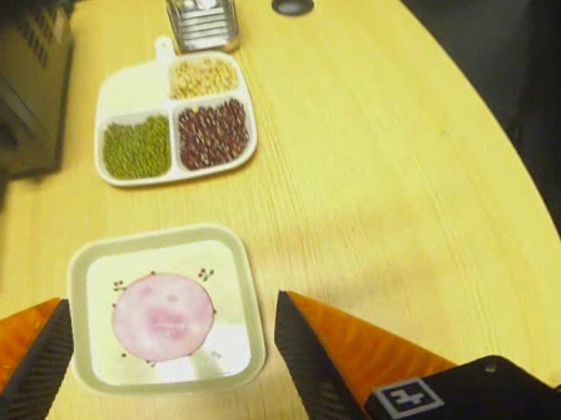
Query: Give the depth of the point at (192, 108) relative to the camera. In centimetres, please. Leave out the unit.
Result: 37.1
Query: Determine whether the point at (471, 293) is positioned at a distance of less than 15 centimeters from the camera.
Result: no
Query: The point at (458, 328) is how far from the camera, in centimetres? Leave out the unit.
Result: 29.4
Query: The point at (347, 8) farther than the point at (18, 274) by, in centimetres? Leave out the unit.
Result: 13.8
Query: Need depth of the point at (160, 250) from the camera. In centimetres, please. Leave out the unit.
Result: 32.7
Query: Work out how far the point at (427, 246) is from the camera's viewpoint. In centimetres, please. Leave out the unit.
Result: 32.4
